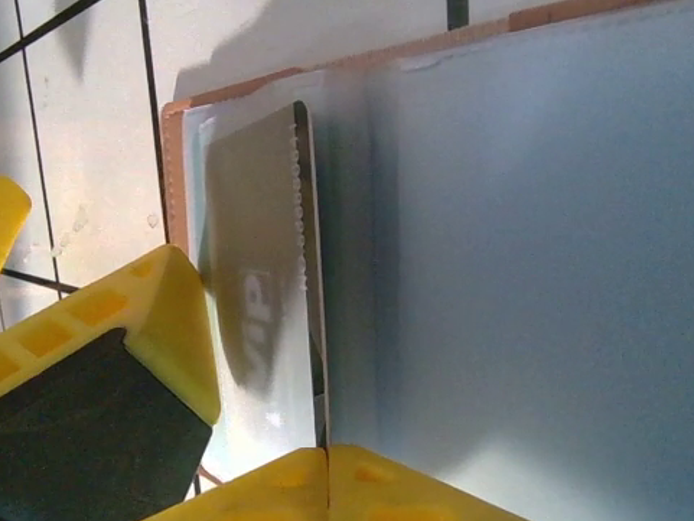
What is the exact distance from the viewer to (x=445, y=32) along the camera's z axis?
9.3 centimetres

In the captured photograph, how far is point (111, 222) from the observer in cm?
19.1

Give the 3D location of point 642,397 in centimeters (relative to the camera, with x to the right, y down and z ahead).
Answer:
(3.9, 1.8, 7.6)

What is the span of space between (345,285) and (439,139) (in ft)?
0.12

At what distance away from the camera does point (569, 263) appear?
8.0 centimetres

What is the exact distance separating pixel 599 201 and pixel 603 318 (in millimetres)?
16

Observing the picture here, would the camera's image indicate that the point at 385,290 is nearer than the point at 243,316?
Yes

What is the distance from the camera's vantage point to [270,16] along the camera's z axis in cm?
12.1

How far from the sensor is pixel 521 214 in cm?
8.3

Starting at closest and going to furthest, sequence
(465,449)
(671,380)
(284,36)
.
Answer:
(671,380) → (465,449) → (284,36)

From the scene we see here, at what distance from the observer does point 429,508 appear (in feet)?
0.23

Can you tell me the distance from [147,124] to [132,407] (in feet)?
0.30

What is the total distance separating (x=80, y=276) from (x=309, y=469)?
0.17 metres

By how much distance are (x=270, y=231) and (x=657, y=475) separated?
0.08 m

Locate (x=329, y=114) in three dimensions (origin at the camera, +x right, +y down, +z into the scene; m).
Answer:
(-0.003, -0.028, 0.110)

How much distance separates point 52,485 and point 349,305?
0.204 feet

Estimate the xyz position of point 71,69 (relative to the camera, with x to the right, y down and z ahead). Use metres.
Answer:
(-0.096, -0.067, 0.194)

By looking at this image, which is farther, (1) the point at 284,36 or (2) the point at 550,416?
(1) the point at 284,36

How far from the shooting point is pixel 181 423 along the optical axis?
11.5cm

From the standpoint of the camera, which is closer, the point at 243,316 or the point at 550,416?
the point at 550,416

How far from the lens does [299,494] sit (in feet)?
0.24

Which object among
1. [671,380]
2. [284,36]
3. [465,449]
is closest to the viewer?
[671,380]

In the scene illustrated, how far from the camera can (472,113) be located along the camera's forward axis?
0.283 feet
